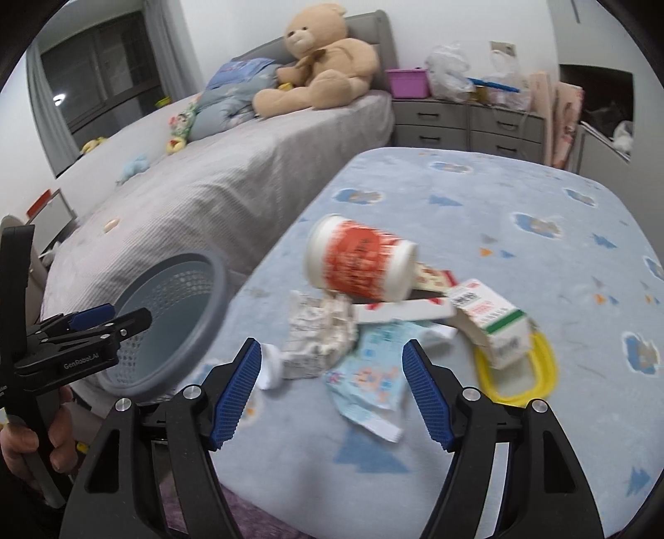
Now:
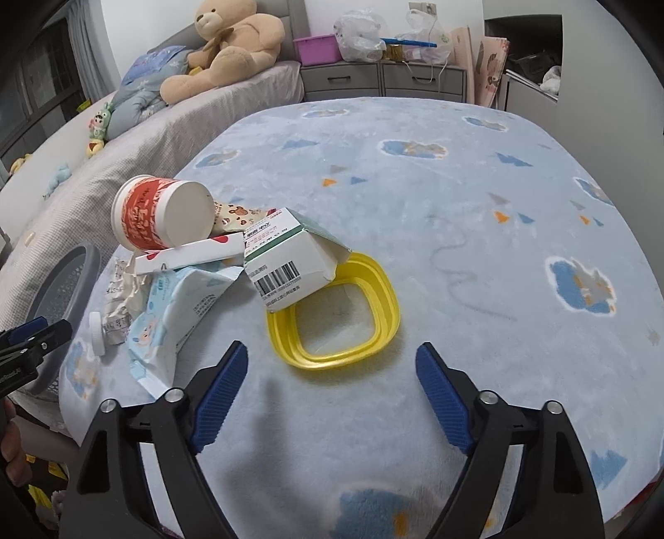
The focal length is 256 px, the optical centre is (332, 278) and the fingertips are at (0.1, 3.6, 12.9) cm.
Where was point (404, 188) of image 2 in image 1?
[541, 268]
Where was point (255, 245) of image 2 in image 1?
[483, 317]
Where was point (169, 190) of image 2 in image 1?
[400, 249]
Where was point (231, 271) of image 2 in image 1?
[444, 330]
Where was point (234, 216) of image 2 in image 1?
[428, 276]
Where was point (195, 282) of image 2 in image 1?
[423, 338]
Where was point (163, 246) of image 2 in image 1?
[380, 298]
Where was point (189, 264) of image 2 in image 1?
[410, 320]
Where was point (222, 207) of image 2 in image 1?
[416, 265]
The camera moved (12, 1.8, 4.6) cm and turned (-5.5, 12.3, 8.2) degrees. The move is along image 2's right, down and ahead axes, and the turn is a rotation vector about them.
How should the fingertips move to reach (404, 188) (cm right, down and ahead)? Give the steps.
In image 1: (541, 268)
Lens distortion: too large to triangulate
Depth ≈ 22.5 cm
Right of the camera ≈ 6.8 cm
Down from the camera ≈ -8.5 cm
From the fingertips = (right, down, depth) − fingertips = (6.8, -8.5, 22.5) − (0.1, 3.6, 12.9) = (6.7, -12.1, 9.6) cm
Between the fingers? no
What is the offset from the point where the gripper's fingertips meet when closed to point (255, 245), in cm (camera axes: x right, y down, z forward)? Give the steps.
In image 1: (483, 317)
Lens distortion: too large to triangulate
Depth ≈ 14.0 cm
Right of the camera ≈ -4.4 cm
Down from the camera ≈ -1.8 cm
From the fingertips = (right, down, depth) − fingertips = (-4.4, -1.8, 14.0) − (0.1, 3.6, 12.9) = (-4.5, -5.4, 1.1) cm
Between the fingers? no
